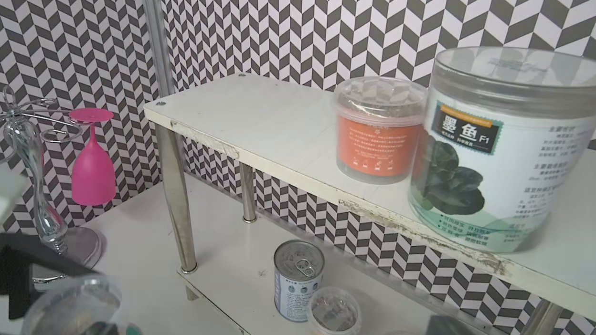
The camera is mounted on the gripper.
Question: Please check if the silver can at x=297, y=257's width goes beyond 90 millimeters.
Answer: no

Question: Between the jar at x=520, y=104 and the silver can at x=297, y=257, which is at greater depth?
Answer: The silver can lies farther out.

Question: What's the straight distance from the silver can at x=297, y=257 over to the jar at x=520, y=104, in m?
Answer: 0.35 meters

